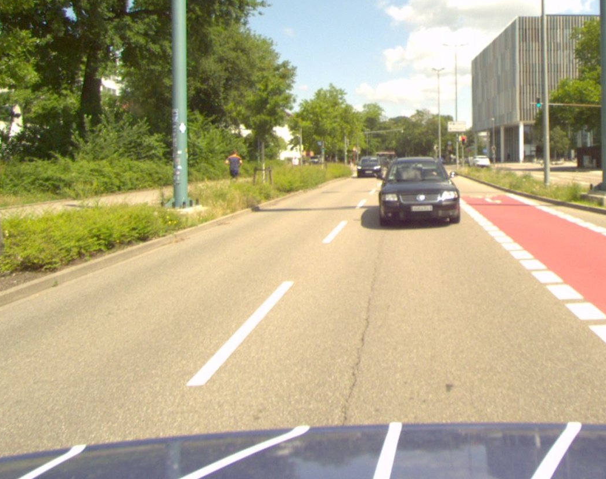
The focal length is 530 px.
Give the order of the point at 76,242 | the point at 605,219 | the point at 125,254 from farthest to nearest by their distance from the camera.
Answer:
the point at 605,219 → the point at 125,254 → the point at 76,242

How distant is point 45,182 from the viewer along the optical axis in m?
19.1

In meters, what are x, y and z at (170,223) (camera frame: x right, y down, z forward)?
(-2.54, -0.40, 11.41)

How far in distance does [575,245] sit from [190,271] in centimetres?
620

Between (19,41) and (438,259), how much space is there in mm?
6536

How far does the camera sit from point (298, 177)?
23496mm

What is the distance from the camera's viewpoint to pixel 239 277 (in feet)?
26.0

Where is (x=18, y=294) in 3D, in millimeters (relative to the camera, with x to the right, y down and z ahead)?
(-3382, 594, 7406)

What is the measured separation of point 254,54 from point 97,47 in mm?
14622

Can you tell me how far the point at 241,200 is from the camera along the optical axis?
15.6m

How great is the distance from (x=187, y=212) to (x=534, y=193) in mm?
10106

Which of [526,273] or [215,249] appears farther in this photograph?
[215,249]

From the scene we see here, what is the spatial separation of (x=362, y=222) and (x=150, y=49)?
47.8 feet

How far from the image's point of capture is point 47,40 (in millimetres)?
22977

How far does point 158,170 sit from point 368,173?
1766cm

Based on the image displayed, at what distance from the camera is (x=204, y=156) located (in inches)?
1236

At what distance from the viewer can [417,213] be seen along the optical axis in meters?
10.5

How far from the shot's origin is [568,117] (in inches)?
1848

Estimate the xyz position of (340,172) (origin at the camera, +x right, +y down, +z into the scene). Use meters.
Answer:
(2.80, -4.69, 36.69)

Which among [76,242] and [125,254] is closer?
[76,242]

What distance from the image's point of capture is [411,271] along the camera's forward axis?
752 centimetres

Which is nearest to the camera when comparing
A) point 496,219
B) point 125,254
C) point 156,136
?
point 125,254
